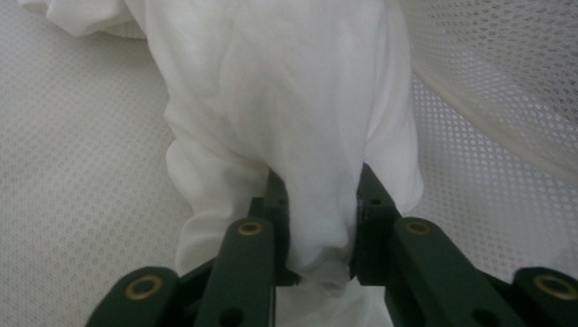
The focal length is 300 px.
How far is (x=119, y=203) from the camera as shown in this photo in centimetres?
13.1

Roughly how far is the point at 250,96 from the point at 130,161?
0.293 ft

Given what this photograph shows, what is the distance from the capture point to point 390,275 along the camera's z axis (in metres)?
0.075

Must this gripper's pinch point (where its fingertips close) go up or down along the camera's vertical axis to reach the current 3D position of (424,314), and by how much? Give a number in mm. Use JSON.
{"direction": "down", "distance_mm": 21}

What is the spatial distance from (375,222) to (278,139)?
34mm

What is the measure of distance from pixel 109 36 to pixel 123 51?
0.016 meters

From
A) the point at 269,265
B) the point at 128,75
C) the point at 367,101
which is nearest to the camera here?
the point at 269,265

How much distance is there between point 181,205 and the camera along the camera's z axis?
0.428ft

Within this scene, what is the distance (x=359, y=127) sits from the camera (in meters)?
0.084

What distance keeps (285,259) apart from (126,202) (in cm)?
8.9

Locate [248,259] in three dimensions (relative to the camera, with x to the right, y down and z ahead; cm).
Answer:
(-0.8, 2.0, 6.2)

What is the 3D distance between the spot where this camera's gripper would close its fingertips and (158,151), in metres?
0.085

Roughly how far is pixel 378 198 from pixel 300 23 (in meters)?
0.051

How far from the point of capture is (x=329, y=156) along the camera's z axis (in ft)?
0.267

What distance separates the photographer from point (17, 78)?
0.489 ft

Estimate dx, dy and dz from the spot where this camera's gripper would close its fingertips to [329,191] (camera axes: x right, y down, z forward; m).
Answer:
(0.001, 0.000, -0.032)

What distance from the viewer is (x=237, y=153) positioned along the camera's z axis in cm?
10.0

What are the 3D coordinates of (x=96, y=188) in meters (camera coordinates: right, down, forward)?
(-0.086, 0.011, 0.131)

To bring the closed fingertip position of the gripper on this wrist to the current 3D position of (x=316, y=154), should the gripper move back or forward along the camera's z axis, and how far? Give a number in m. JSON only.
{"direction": "back", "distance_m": 0.033}

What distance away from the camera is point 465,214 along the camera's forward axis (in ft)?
0.587

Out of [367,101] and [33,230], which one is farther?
[33,230]

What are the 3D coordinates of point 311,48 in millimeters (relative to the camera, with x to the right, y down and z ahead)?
(6, -30, 78)

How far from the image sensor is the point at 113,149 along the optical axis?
0.471 ft

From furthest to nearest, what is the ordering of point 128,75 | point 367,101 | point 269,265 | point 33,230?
point 128,75
point 33,230
point 367,101
point 269,265

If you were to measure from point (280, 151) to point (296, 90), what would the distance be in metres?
0.017

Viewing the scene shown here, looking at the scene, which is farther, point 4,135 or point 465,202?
point 465,202

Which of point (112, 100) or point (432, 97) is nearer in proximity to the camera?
point (112, 100)
